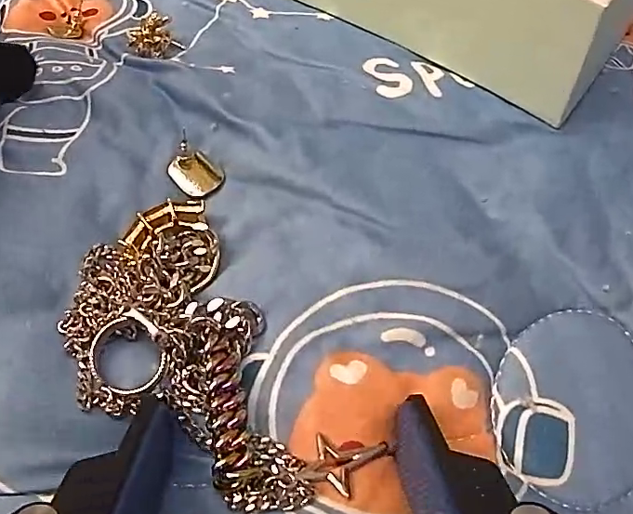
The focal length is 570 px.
the point at [52, 82] camera depth (cm)	16.9
the point at [276, 268] camera depth (cm)	13.9
the point at [543, 376] camera depth (cm)	13.1
the point at [494, 430] camera depth (cm)	12.2
